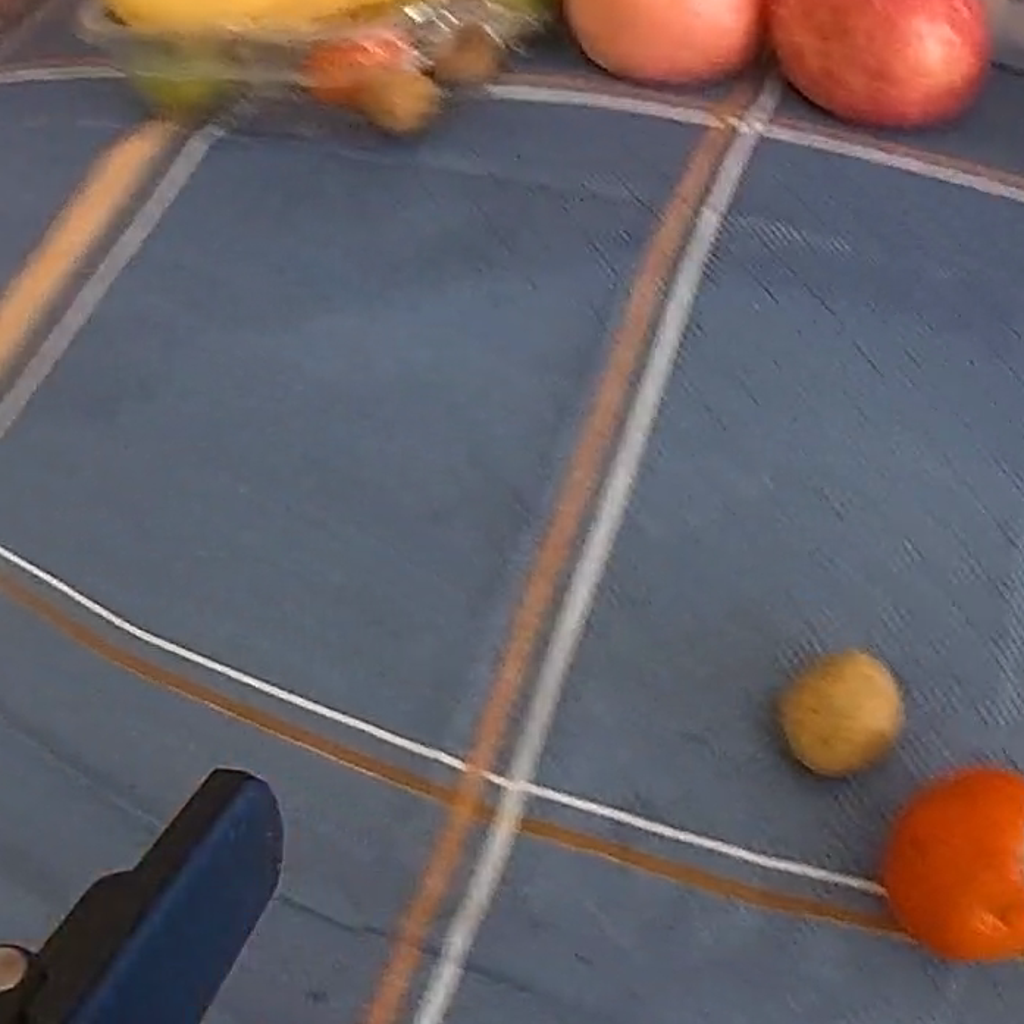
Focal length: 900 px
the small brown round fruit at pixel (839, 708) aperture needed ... 1.0 in
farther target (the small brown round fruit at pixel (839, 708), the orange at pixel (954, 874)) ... the small brown round fruit
